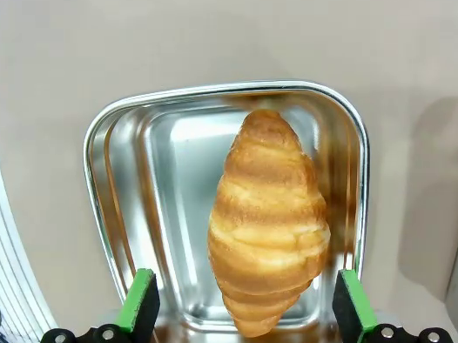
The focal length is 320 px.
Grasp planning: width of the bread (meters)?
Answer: about 0.066 m
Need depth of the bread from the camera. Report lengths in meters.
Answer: about 0.151 m
